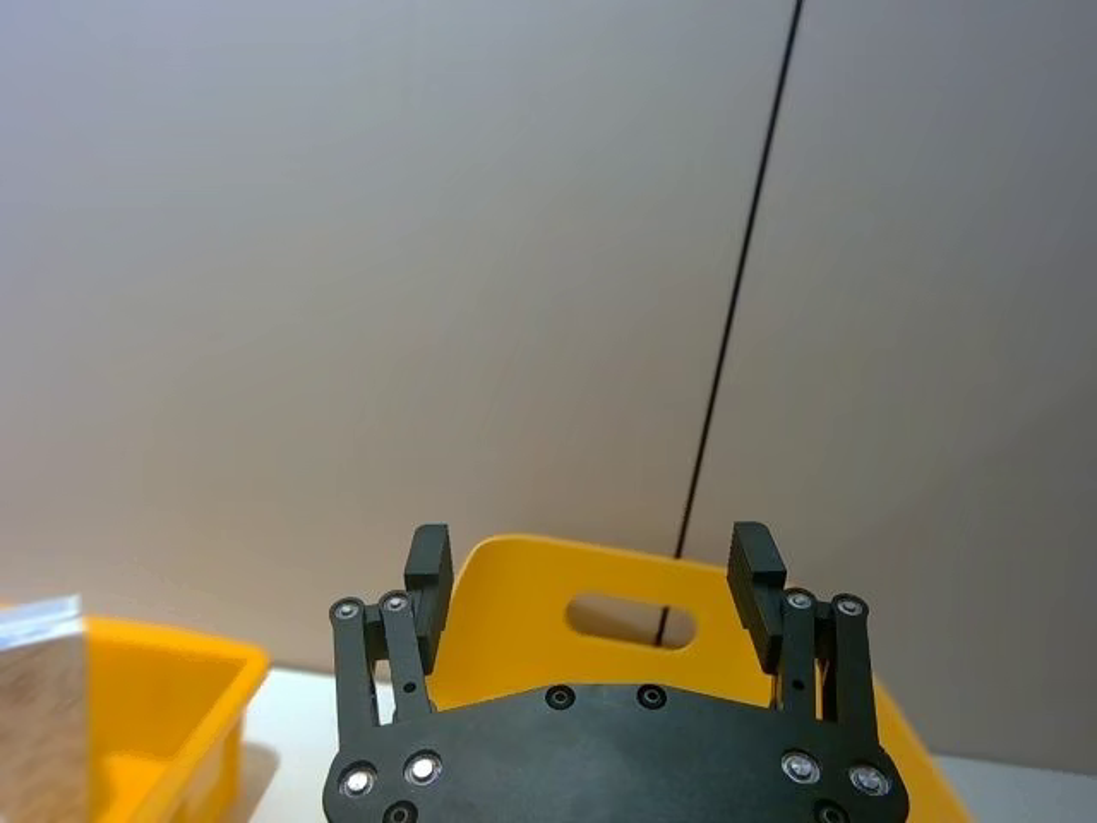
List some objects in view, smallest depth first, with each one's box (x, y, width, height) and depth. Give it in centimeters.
- brown package: [0, 597, 89, 226]; 26.9 cm
- yellow plastic container: [87, 617, 180, 206]; 33.4 cm
- yellow plastic container: [430, 535, 542, 288]; 41.1 cm

